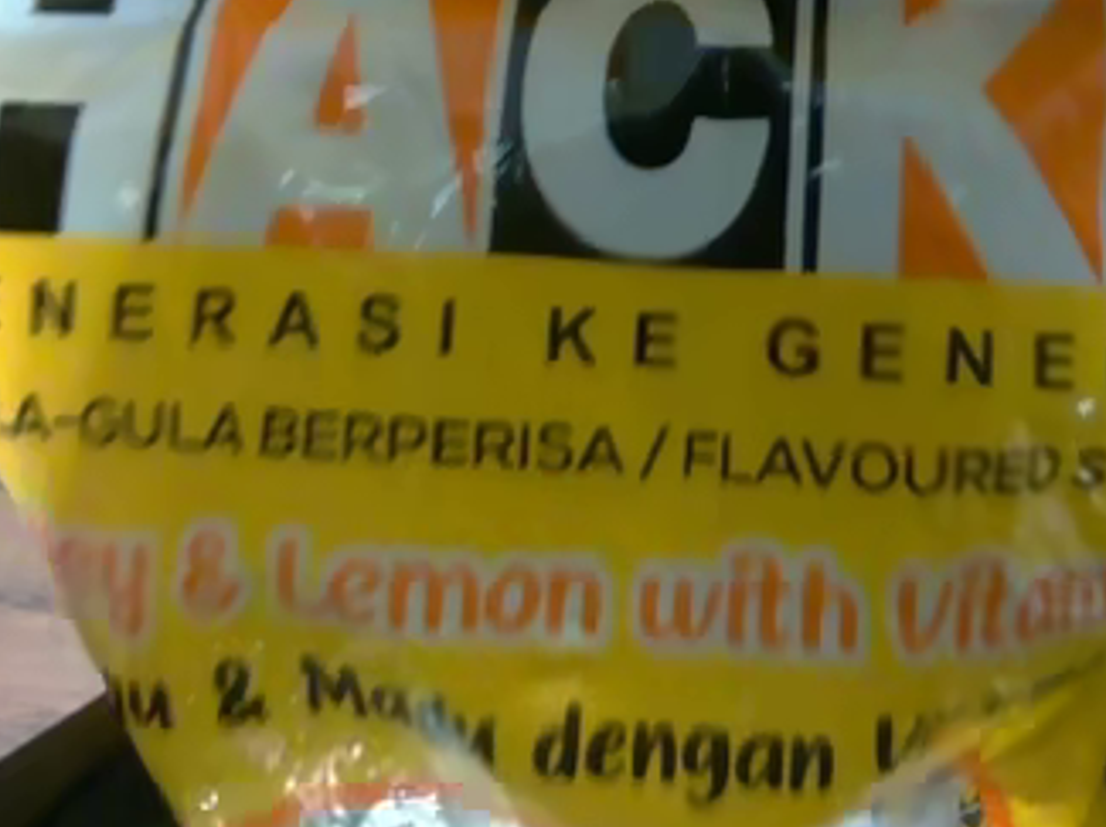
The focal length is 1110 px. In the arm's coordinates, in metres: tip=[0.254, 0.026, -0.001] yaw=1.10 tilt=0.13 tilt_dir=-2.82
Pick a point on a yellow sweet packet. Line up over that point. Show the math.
Yellow sweet packet: at (665, 168)
Spot straight below the gripper: (709, 616)
Offset right in the image ≈ -0.001 m
Offset up in the image ≈ 0.050 m
Image right, in the arm's axes = (cos(yaw), sin(yaw)) = (cos(1.10), sin(1.10)) = (0.454, 0.891)
Image up, in the arm's axes = (-sin(yaw), cos(yaw)) = (-0.891, 0.454)
Move = offset right · image right + offset up · image up = -0.001 · (0.454, 0.891) + 0.050 · (-0.891, 0.454) = (-0.045, 0.022) m
Target = tip + move = (0.254, 0.026) + (-0.045, 0.022) = (0.209, 0.048) m
Distance to move = √((-0.045)² + 0.022²) = 0.050 m
Already lined up (within 0.02 m)? 0.050 ≥ 0.02, so no
